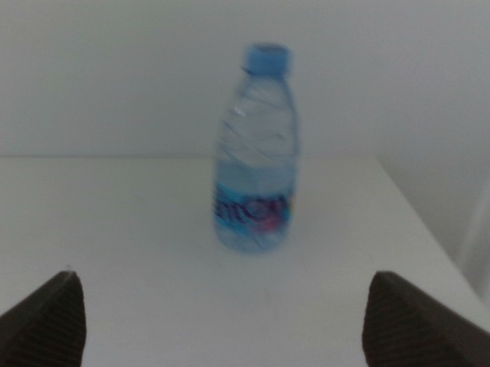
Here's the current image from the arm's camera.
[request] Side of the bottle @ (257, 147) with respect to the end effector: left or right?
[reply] right
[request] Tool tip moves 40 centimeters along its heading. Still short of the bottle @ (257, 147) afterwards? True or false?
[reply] false
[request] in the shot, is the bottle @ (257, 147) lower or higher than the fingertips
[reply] higher
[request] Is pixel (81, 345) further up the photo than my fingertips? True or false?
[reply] false
